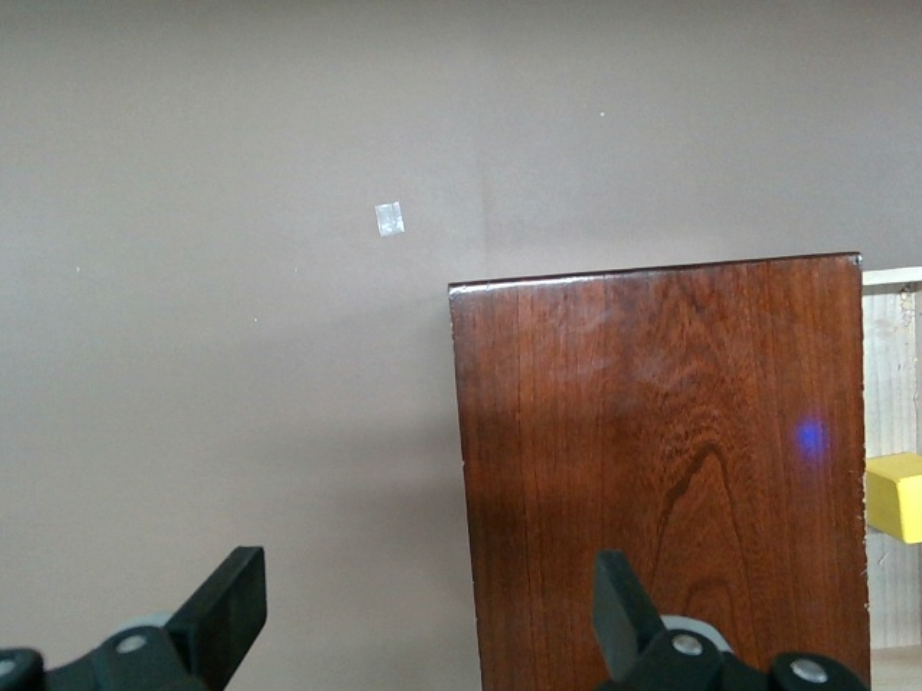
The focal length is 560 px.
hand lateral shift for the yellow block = Right: 326 millimetres
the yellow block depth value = 406 millimetres
